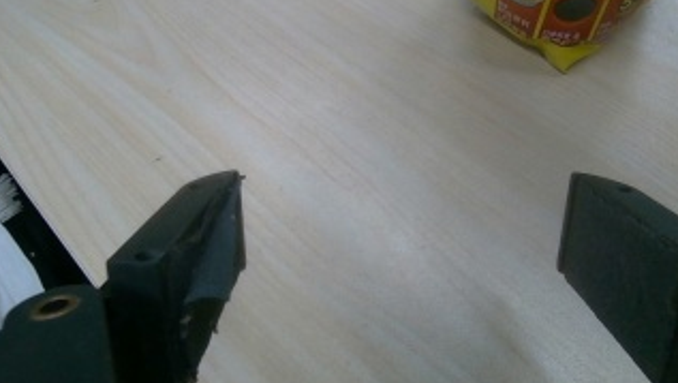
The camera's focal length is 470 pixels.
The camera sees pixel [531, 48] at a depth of 169 millimeters.
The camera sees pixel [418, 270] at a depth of 135 millimeters.
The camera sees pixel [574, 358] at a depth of 121 millimeters.
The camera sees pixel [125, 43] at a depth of 189 millimeters.
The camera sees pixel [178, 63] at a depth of 181 millimeters.
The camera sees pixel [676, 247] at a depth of 65 millimeters.
